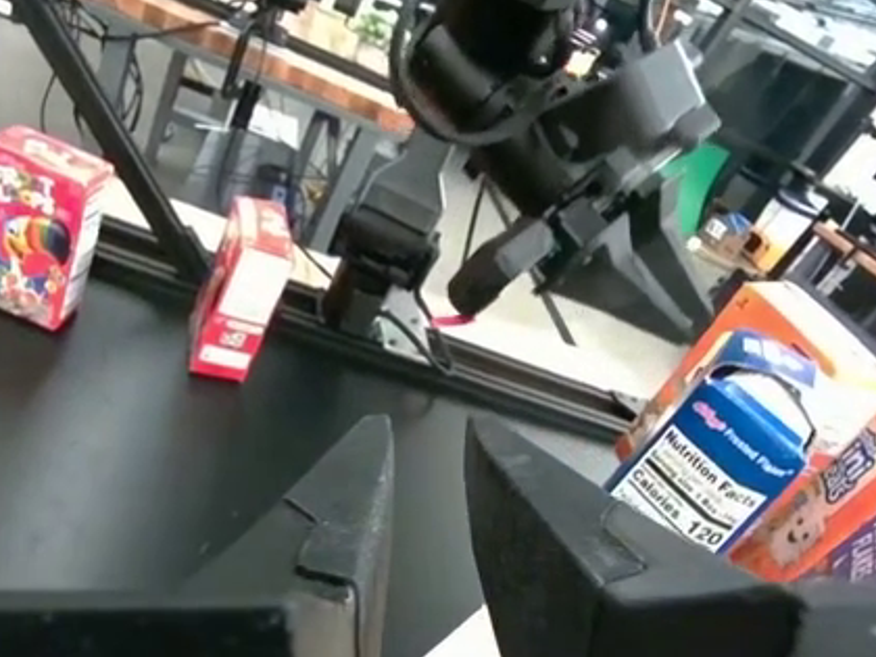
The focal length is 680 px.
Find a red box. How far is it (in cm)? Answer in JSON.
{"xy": [32, 232], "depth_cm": 45.1}
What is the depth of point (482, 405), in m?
0.656
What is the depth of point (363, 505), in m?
0.074
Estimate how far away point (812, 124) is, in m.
4.660
